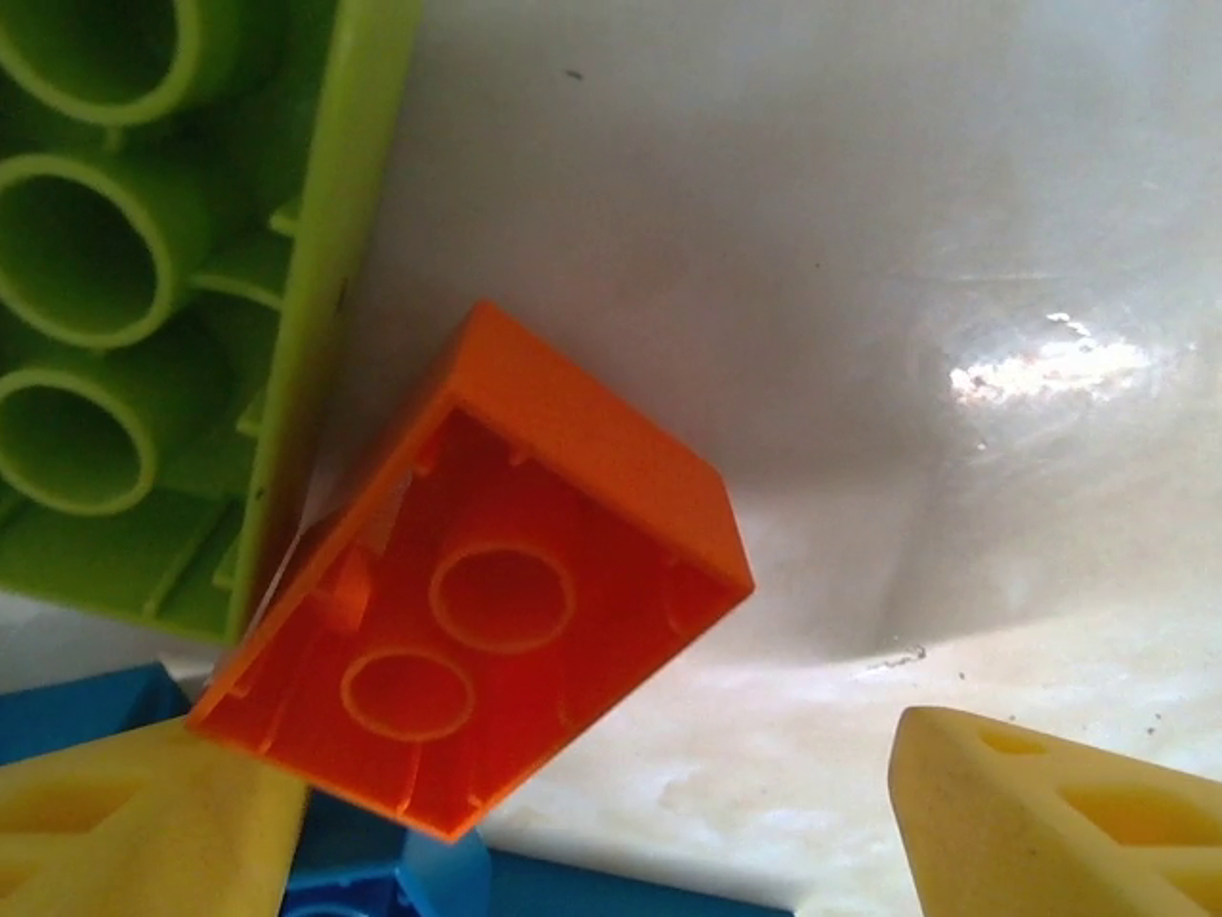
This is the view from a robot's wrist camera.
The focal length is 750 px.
The small orange studded plastic brick at (478,610), when compared with the lime green plastic brick at (193,144) in the photo, sits on the right.
In this shot, the vertical image direction of the lime green plastic brick at (193,144) with respect to the small orange studded plastic brick at (478,610) is up.
